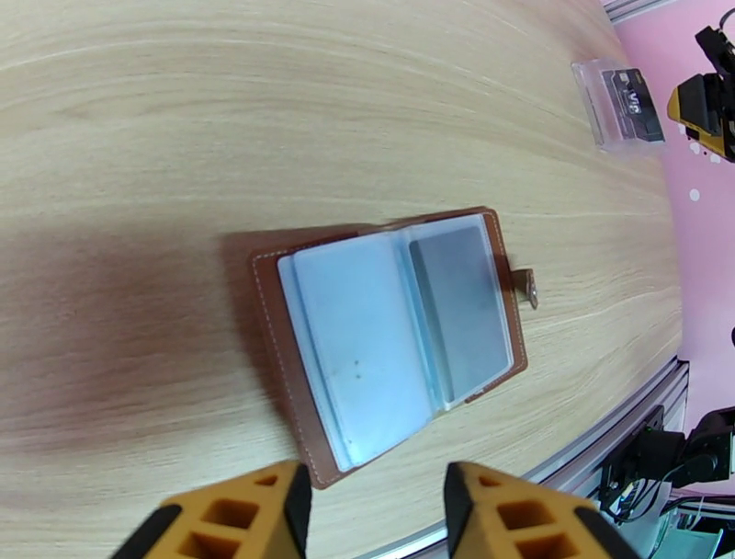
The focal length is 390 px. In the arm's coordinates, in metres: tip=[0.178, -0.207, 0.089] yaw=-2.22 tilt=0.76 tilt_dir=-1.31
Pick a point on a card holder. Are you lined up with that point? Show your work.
Card holder: at (391, 325)
Going straight down, the gripper lands at: (291, 419)
Offset right in the picture ≈ 0.048 m
Offset up in the picture ≈ 0.039 m
Picture right, in the arm's axes = (cos(yaw), sin(yaw)) = (cos(-2.22), sin(-2.22)) = (-0.605, -0.797)
Picture up, in the arm's axes = (-sin(yaw), cos(yaw)) = (0.797, -0.605)
Move = offset right × picture right + offset up × picture up = 0.048 × (-0.605, -0.797) + 0.039 × (0.797, -0.605) = (0.002, -0.062) m
Target = tip + move = (0.178, -0.207) + (0.002, -0.062) = (0.180, -0.269) m
Length of the move = √(0.002² + (-0.062)²) = 0.062 m
Lined up (within 0.02 m)? 0.062 ≥ 0.02, so no
